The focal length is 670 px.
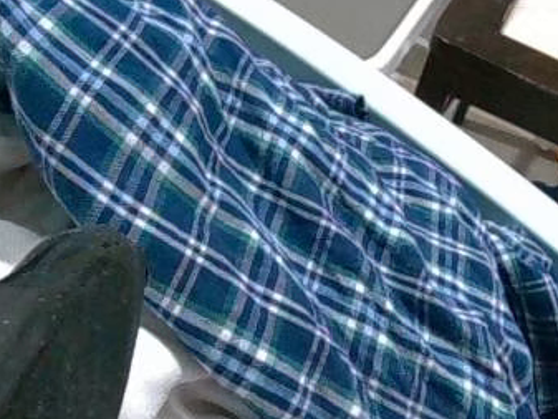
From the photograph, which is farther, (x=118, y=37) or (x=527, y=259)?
(x=527, y=259)

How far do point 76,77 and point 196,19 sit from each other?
0.050 meters

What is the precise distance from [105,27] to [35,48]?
0.020m

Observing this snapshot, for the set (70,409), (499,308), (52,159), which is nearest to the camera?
(70,409)

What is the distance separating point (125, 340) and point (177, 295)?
0.074 meters

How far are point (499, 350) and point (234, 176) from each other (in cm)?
10.5

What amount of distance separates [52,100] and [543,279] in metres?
0.190

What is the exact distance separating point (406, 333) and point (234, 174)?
0.230ft

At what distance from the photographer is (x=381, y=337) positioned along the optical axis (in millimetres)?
198

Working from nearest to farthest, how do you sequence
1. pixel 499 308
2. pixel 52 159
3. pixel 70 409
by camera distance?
pixel 70 409 → pixel 52 159 → pixel 499 308

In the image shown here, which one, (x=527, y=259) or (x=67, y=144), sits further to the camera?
(x=527, y=259)

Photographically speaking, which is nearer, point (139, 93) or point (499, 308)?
point (139, 93)

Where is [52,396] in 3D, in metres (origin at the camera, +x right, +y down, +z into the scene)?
(-0.024, 0.020, 0.074)

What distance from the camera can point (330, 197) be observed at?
0.208 metres

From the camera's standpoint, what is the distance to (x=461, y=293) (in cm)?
23.1

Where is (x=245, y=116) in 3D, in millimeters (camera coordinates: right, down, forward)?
(-10, -28, 207)

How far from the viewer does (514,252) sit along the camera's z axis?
26.9 centimetres

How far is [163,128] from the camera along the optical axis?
183 millimetres

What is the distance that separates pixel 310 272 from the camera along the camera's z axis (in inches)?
7.97

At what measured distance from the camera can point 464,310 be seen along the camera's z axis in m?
0.207

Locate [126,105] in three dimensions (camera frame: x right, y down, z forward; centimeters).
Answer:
(-3.8, -2.6, 17.9)

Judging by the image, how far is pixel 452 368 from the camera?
7.93 inches

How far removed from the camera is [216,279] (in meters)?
0.176
